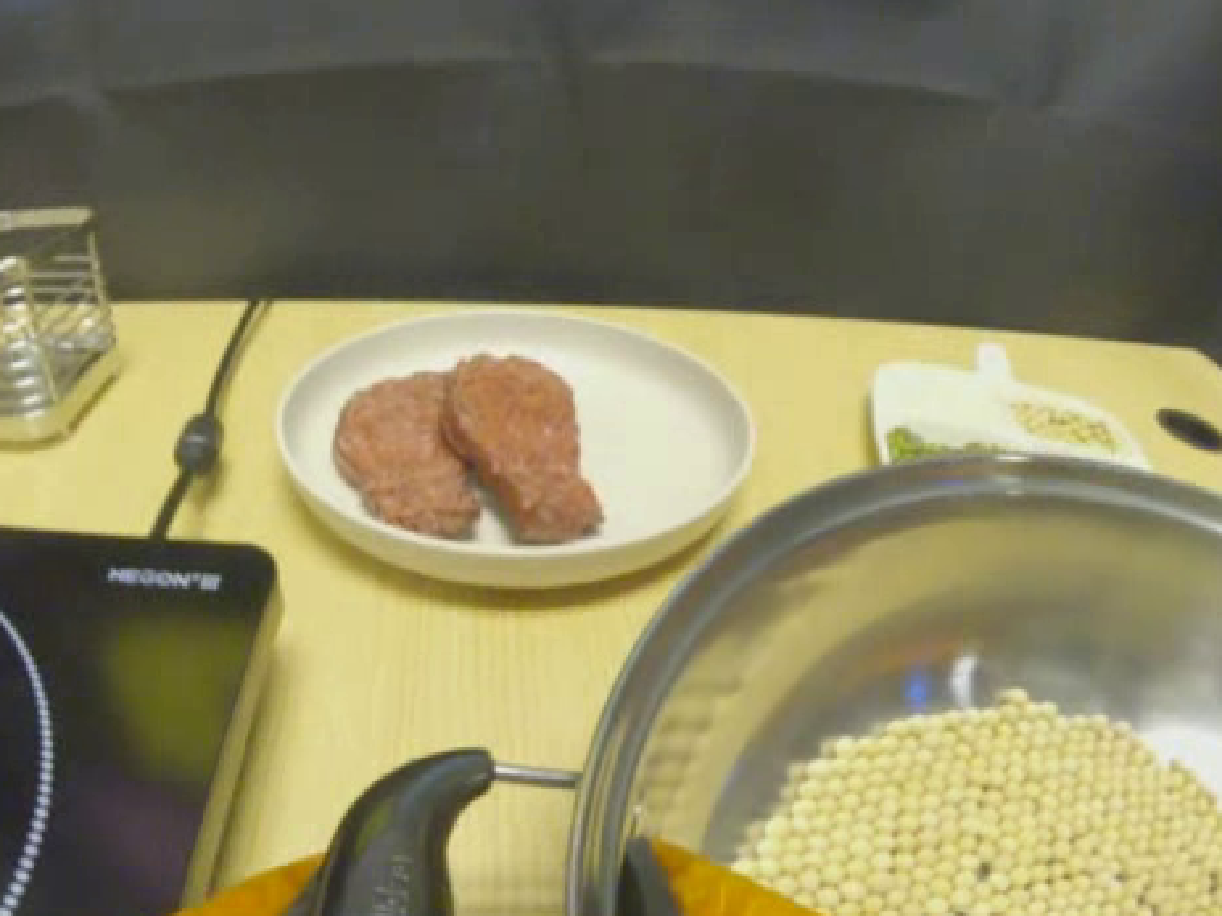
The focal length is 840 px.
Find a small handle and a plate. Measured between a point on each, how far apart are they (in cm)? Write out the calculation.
Small handle: at (386, 867), depth ≈ 11.4 cm
Plate: at (669, 431), depth ≈ 41.0 cm
Gap in the image plane ≈ 12.9 cm
Depth gap = 41.0 − 11.4 = 29.6 cm
Distance = √(gap in the image plane² + depth gap²) = √(12.9² + 29.6²) = 32.3 cm
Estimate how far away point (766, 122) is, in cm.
51.4
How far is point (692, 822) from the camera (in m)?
0.186
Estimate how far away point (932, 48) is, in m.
0.474
